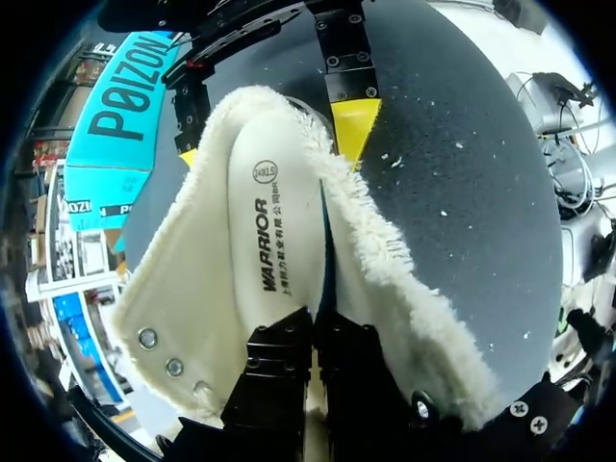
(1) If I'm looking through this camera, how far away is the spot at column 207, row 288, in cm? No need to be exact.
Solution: 10 cm
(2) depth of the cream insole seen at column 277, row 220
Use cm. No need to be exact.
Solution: 10 cm
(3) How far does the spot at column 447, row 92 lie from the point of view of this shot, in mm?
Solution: 75 mm
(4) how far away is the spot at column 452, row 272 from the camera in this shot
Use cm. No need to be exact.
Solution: 9 cm
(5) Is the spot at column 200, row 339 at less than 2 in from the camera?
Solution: no
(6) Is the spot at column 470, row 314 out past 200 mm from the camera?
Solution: no
